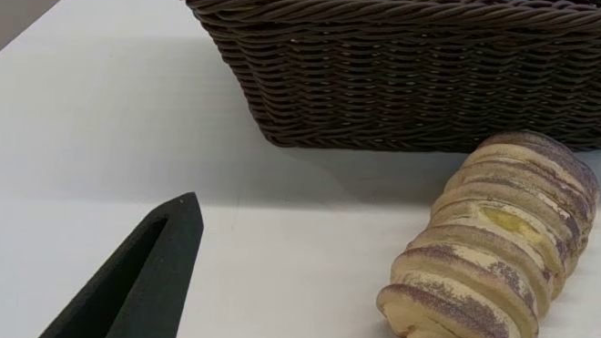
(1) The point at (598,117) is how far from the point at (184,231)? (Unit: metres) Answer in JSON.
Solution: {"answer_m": 0.285}
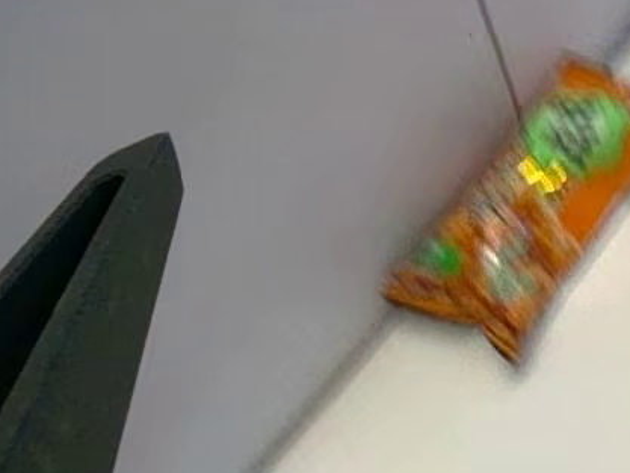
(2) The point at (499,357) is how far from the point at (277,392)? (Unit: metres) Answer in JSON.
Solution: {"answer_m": 0.129}
